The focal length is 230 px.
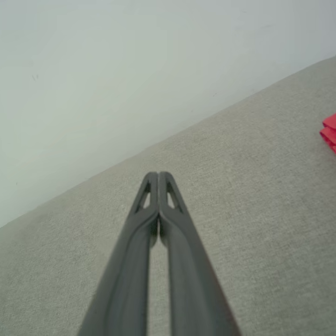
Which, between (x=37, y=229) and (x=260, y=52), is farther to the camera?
(x=260, y=52)

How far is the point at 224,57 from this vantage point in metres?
0.564

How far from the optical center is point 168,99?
2.011 ft

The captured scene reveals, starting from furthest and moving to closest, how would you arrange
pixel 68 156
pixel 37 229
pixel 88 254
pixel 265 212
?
pixel 68 156
pixel 37 229
pixel 88 254
pixel 265 212

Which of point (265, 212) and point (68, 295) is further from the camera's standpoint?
point (68, 295)

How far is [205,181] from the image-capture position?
29.7 centimetres

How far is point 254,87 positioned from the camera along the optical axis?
1.986 feet

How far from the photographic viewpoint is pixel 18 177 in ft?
2.445

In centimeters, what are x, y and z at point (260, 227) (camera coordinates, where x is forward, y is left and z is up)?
(21.7, -8.5, -5.4)

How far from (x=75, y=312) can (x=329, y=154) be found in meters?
0.316

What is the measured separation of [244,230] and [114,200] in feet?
0.718

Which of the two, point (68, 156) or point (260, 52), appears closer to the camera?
point (260, 52)

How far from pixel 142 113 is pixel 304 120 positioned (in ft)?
1.387

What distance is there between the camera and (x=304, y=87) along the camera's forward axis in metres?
0.368

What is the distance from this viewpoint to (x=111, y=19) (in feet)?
1.686

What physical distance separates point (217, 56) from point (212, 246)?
491mm

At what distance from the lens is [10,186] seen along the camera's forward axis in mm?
765

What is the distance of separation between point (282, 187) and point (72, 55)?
0.556 meters

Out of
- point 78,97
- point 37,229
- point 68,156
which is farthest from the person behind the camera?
point 68,156

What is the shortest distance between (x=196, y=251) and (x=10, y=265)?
451 mm

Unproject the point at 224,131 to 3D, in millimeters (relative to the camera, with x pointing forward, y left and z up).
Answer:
(377, -91, 60)

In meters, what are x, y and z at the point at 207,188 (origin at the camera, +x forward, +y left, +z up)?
(0.287, -0.048, -0.025)

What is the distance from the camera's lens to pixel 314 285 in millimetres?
168
